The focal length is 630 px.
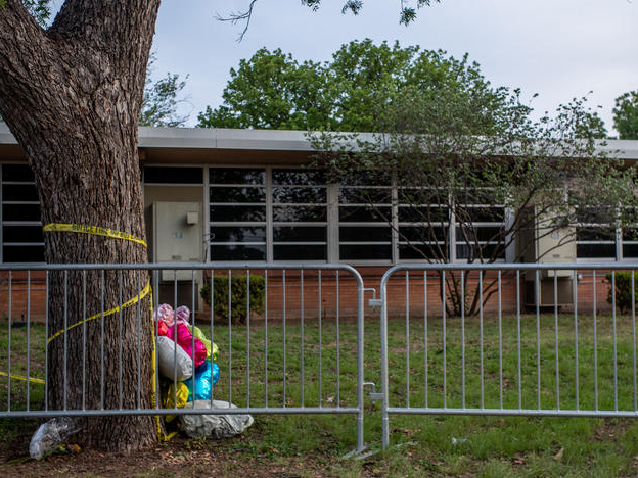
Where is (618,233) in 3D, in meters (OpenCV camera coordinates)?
(5.92, -0.11, 12.49)

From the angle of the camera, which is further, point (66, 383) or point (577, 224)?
point (577, 224)

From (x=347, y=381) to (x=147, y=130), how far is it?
6.95 meters

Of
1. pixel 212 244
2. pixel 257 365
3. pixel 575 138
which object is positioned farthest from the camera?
pixel 212 244

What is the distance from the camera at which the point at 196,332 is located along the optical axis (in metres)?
5.75

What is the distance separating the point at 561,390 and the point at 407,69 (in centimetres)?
2690

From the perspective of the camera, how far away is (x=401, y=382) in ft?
21.9

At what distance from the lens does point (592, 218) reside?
36.5 feet

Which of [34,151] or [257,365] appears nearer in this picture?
[34,151]

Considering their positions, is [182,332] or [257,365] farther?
[257,365]

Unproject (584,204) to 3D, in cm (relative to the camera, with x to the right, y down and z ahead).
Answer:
(460, -59, 1093)

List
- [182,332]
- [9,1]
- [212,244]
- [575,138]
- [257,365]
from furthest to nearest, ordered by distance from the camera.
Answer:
[212,244] → [575,138] → [257,365] → [182,332] → [9,1]

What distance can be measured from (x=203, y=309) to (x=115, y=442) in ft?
26.2

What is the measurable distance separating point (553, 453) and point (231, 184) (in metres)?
9.64

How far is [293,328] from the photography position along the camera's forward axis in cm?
1050

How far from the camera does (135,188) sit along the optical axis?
482 centimetres

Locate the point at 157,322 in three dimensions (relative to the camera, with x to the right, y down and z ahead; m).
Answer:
(-1.33, 0.69, 5.17)

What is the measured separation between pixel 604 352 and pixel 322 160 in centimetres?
644

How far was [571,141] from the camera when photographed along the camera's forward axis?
36.0 feet

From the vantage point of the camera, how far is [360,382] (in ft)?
15.2

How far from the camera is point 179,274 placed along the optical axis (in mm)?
12329

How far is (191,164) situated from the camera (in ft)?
42.8

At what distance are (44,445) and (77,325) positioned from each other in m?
0.87
